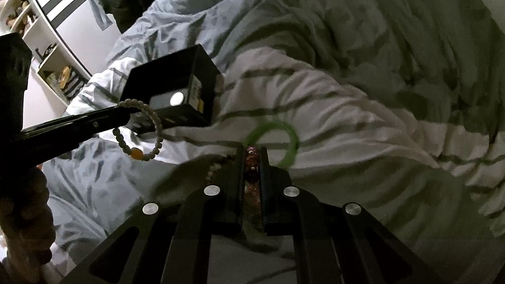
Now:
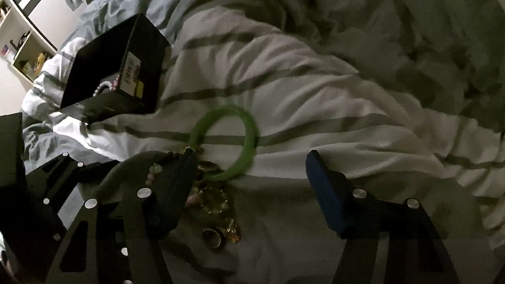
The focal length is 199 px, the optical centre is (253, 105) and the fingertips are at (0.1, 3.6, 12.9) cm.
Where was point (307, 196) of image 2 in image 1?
[335, 176]
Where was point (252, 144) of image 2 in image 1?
[294, 147]
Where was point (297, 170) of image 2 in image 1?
[327, 160]
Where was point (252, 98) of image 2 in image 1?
[295, 114]
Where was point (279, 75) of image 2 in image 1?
[314, 98]
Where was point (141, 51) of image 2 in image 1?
[201, 76]
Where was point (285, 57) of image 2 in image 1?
[318, 86]
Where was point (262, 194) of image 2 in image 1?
[301, 179]
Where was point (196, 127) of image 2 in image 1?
[247, 137]
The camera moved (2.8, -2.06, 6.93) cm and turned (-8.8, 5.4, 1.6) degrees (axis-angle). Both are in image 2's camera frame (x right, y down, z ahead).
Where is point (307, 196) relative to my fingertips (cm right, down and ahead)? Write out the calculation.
Match in image 1: (335, 176)
Lens distortion: large, but it has little effect on this depth
With the camera's turn undone = (335, 176) rotated by (8.8, -5.4, -1.6) degrees = (312, 139)
Disparity in y = 139 − 196 = -57 px
Pixels from centre = 139 − 105 = 34 px
Depth = (focal length × move down − pixels from centre × move ahead) ÷ disparity = (199 × (-2.06) − 34 × 6.93) ÷ (-57) = (-409.94 − 235.62) ÷ (-57) = -645.56 ÷ (-57) = 11.3 cm
Right of the camera ≈ 3.4 cm
Down from the camera ≈ 5.8 cm
Offset = (right, down, depth) − fingertips = (3.4, 5.8, 11.3) − (0.1, 3.6, 12.9) = (3.3, 2.2, -1.6) cm
Would the fingertips close on that exact spot? maybe
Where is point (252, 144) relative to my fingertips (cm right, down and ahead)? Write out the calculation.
Match in image 1: (294, 147)
Lens distortion: small
With the camera's turn undone = (294, 147) rotated by (8.8, -5.4, -1.6) degrees = (275, 115)
Disparity in y = 115 − 144 = -29 px
Pixels from centre = 115 − 105 = 10 px
Depth = (focal length × move down − pixels from centre × move ahead) ÷ disparity = (199 × (-2.06) − 10 × 6.93) ÷ (-29) = (-409.94 − 69.3) ÷ (-29) = -479.24 ÷ (-29) = 16.5 cm
Right of the camera = (x − centre x) × depth ÷ focal length = (252 − 253) × 16.5 ÷ 199 = -0.1 cm
Down from the camera = (y − centre y) × depth ÷ focal length = (144 − 105) × 16.5 ÷ 199 = 3.2 cm
Offset = (right, down, depth) − fingertips = (-0.1, 3.2, 16.5) − (0.1, 3.6, 12.9) = (-0.2, -0.4, 3.6) cm
Would the fingertips close on that exact spot? no
